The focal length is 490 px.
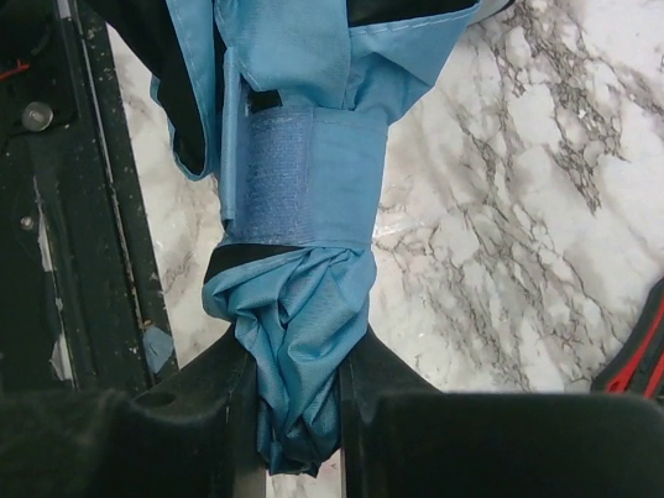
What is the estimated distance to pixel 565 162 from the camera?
0.421 m

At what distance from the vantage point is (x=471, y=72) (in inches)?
17.27

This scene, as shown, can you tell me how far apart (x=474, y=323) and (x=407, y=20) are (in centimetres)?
34.5

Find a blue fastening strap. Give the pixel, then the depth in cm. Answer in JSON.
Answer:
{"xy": [303, 171], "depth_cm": 10.0}

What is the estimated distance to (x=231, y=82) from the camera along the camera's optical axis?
0.311ft

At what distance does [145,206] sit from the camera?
0.439 m

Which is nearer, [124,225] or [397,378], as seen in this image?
[397,378]

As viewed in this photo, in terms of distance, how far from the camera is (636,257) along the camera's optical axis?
40.5cm

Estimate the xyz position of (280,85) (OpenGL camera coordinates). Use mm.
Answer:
(-10, 33, -97)

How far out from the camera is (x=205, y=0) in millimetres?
89

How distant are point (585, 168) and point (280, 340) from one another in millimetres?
405

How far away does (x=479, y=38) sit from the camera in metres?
0.443

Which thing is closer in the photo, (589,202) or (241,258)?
(241,258)

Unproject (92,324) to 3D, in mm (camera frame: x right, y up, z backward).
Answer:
(-211, -66, -424)

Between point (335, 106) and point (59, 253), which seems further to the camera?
point (59, 253)

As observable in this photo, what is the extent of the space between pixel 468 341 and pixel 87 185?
36.7cm

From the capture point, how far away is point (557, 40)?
43.9cm

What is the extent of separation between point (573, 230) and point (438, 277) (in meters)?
0.122
